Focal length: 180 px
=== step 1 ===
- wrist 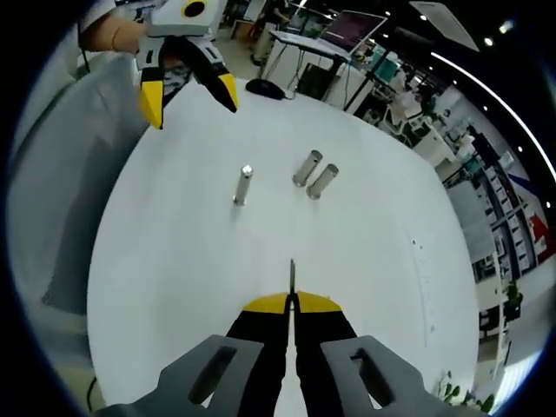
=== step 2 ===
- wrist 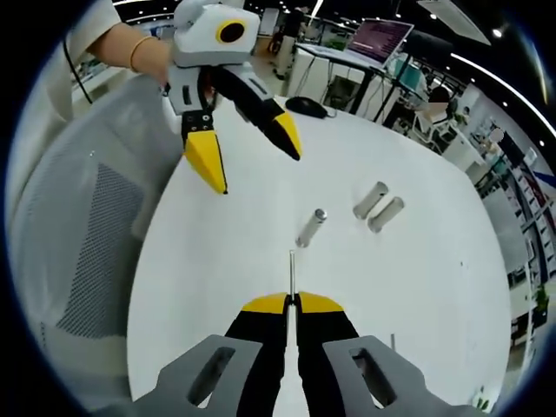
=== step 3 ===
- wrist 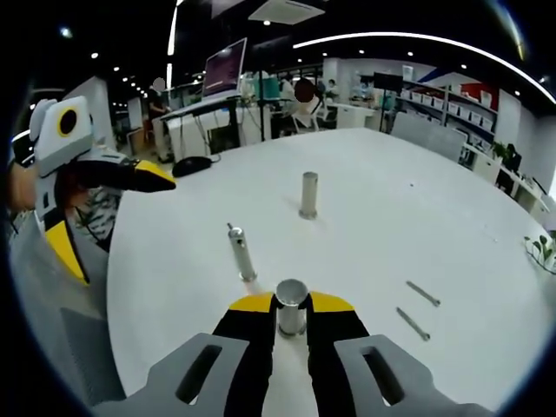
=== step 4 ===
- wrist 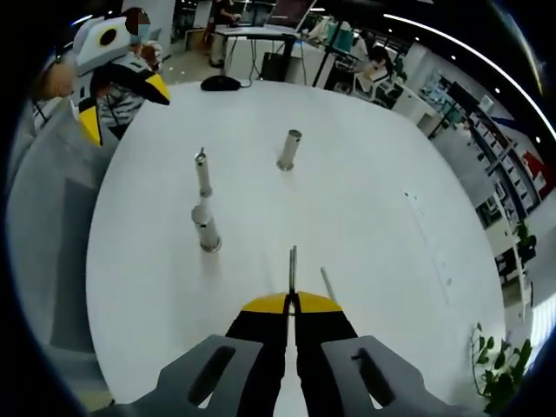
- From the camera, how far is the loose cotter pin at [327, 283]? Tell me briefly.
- Somewhere near 20.4 cm.
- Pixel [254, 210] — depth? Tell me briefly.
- Around 23.2 cm.
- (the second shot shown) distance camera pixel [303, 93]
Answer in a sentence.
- The depth is 174.9 cm.
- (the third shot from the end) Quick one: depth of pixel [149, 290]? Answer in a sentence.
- It's about 14.8 cm away.
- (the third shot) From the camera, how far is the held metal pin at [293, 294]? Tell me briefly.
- 10.7 cm.
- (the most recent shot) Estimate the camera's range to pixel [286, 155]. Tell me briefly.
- Roughly 26.0 cm.
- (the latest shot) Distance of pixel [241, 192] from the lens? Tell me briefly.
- Estimated at 24.2 cm.
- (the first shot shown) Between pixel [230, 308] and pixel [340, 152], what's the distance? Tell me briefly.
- About 38.4 cm.
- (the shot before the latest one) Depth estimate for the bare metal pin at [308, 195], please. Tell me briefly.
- Looks like 24.2 cm.
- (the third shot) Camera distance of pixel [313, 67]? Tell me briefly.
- Looks like 454.3 cm.
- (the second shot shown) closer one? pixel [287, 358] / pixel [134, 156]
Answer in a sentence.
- That's pixel [287, 358].
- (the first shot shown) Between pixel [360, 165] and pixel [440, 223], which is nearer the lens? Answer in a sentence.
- Pixel [360, 165] is nearer.
